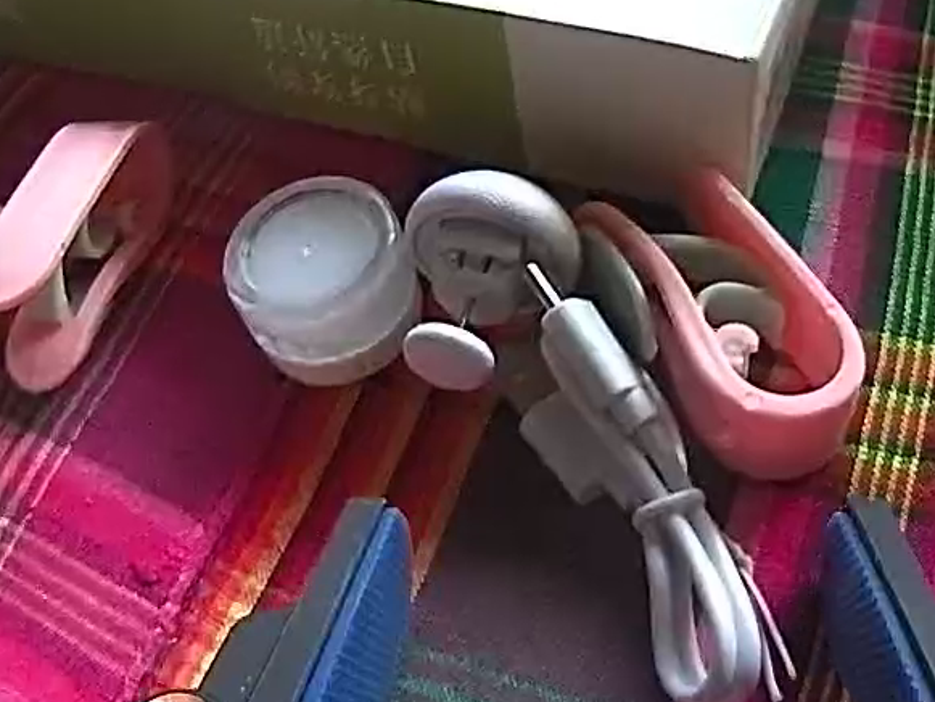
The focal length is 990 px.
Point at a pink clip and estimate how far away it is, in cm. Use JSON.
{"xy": [100, 185], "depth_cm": 14.7}
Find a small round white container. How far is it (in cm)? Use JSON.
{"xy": [314, 264], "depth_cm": 14.0}
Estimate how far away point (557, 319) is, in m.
0.124
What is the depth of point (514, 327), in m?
0.136
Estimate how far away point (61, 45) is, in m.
0.194
